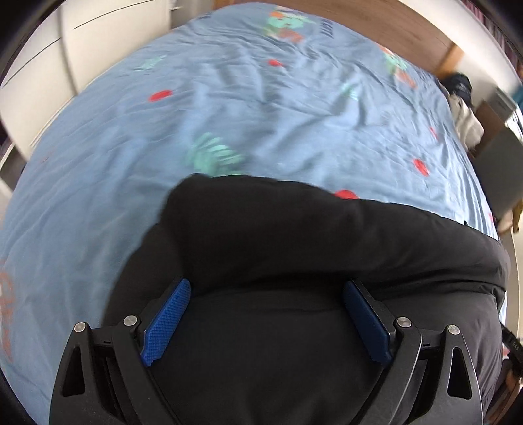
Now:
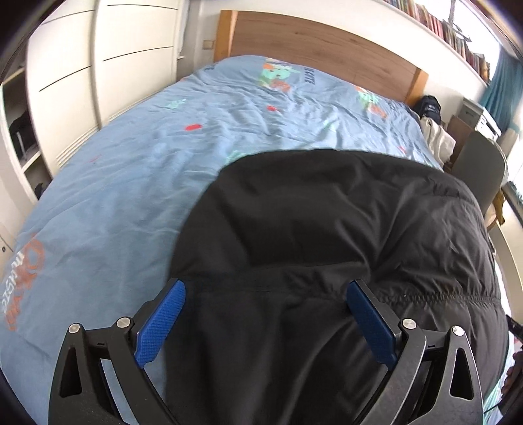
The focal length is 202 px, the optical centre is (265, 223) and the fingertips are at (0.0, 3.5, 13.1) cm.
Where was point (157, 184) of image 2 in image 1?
[95, 203]
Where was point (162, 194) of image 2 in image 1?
[99, 221]
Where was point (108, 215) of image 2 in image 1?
[50, 252]
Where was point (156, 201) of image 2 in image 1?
[92, 234]
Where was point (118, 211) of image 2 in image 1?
[59, 245]
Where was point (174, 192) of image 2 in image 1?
[112, 217]
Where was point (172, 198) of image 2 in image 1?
[109, 229]
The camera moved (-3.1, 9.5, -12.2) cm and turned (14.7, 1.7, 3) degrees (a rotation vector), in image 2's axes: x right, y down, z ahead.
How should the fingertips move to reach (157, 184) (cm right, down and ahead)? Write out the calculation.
Match in image 1: (95, 203)
Lens distortion: large, but it mostly cancels out here
With the camera's turn undone = (95, 203) rotated by (-14.7, -1.7, -3) degrees = (83, 265)
Shift in y = 265 - 184 = 81 px
Pixels from centre = 265 - 223 = 42 px
Depth = (focal length × move down - pixels from centre × move ahead) / shift = (202 × 9.5 - 42 × (-12.2)) / 81 = (1919 - (-512.4)) / 81 = 2431.4 / 81 = 30.0 cm
Right of the camera ≈ -18.2 cm
Down from the camera ≈ -6.5 cm
From the fingertips = (right, down, depth) - fingertips = (-18.2, -6.5, 30.0) - (0.0, 3.5, 13.1) = (-18.2, -10.0, 16.9) cm
Between the fingers? no
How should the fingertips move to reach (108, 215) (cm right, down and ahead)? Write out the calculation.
Match in image 1: (50, 252)
Lens distortion: too large to triangulate
Estimated depth ≈ 23.8 cm
Right of the camera ≈ -23.7 cm
Down from the camera ≈ -1.2 cm
From the fingertips = (right, down, depth) - fingertips = (-23.7, -1.2, 23.8) - (0.0, 3.5, 13.1) = (-23.7, -4.7, 10.7) cm
Between the fingers? no
